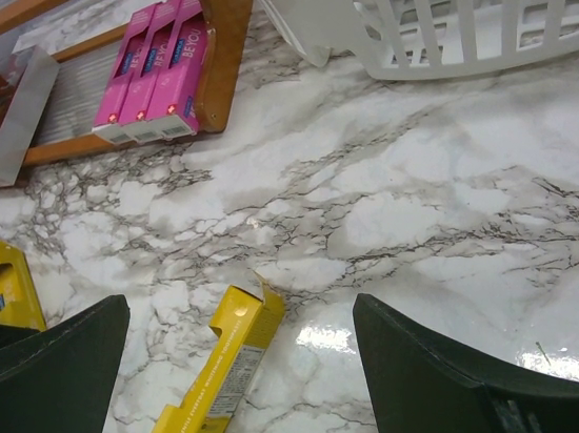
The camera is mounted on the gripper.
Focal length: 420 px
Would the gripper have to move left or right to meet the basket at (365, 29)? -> right
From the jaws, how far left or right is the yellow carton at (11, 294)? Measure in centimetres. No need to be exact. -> left by 26
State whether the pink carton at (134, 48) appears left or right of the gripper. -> left
